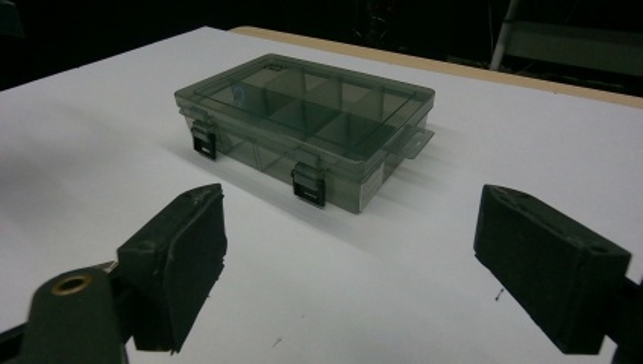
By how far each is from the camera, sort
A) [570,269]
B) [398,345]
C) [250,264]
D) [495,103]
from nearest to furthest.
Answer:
[570,269], [398,345], [250,264], [495,103]

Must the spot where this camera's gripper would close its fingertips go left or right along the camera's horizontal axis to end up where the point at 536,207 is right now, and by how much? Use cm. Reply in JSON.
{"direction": "right", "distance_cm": 4.3}

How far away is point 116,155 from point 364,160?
24.7 cm

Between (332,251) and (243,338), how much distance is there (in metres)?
0.076

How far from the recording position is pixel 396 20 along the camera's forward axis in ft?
6.072

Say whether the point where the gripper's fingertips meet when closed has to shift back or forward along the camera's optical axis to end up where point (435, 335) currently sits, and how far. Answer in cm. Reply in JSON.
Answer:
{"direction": "forward", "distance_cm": 6.2}

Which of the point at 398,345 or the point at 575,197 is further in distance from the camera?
the point at 575,197

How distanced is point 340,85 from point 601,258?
0.301 meters

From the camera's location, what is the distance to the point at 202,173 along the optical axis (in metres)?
0.287

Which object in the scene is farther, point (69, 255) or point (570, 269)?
point (69, 255)

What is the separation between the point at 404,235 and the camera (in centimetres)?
22.5

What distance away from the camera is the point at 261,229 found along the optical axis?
236mm

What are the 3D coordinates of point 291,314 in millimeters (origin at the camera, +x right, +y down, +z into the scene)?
(-16, 75, 187)

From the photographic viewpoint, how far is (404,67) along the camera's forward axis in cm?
44.6

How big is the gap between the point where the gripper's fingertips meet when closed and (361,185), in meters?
0.108

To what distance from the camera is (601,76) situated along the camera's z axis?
1.699 metres

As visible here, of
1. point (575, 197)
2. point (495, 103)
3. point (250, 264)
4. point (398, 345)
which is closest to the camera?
point (398, 345)

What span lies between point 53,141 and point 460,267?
1.304 ft

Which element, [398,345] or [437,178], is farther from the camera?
[437,178]

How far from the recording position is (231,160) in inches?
11.85

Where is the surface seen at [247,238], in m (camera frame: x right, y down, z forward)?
(-0.050, 0.039, 0.230)

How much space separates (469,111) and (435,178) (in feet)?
0.402

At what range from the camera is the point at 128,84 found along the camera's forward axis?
0.442m

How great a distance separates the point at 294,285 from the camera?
0.658 feet

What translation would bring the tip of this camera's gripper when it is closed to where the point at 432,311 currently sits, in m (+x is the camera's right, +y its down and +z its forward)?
(0.054, 0.064, 0.072)

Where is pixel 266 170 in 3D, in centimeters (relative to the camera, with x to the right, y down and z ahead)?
(-4.5, -1.0, 27.8)

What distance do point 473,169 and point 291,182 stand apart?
0.500ft
